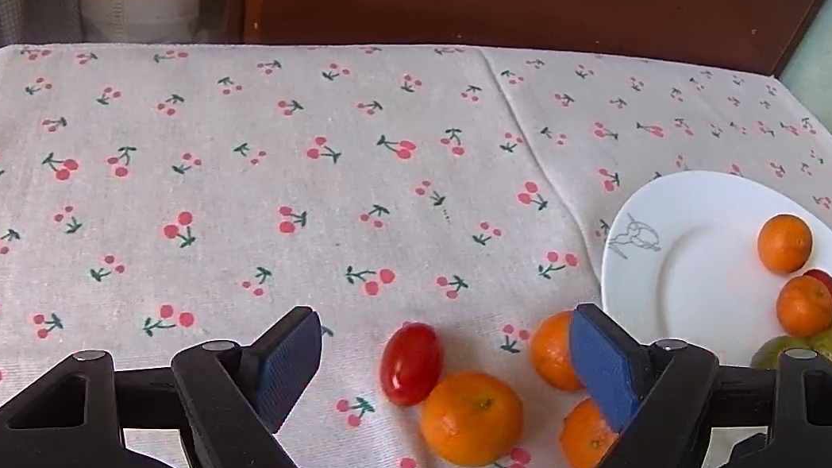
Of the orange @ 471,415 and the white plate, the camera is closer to the orange.
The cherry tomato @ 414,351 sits 18.8 centimeters from the camera.
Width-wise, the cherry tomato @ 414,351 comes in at 2.1 centimeters.
